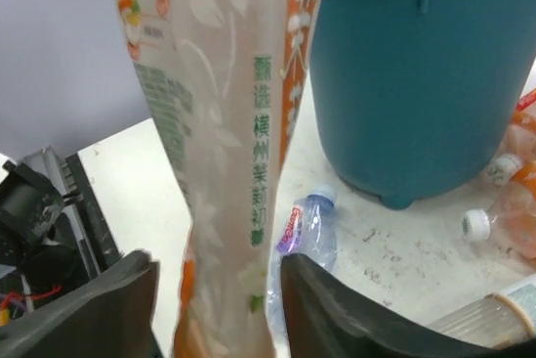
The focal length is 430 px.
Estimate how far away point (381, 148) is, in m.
0.429
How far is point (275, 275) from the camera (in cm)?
43.2
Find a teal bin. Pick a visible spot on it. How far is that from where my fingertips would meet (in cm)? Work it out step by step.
Where the fingertips would meet: at (216, 261), depth ≈ 14.9 cm
Teal bin: at (428, 42), depth ≈ 32.9 cm
Ahead = object depth - fingertip depth = 32.9 - 14.9 = 18.0 cm
Right of the fingertips ≈ 16.2 cm
Down from the fingertips ≈ -14.8 cm
Distance = √(ahead² + right² + down²) = √(18.0² + 16.2² + (-14.8)²) = 28.4 cm
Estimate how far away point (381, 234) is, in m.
0.473
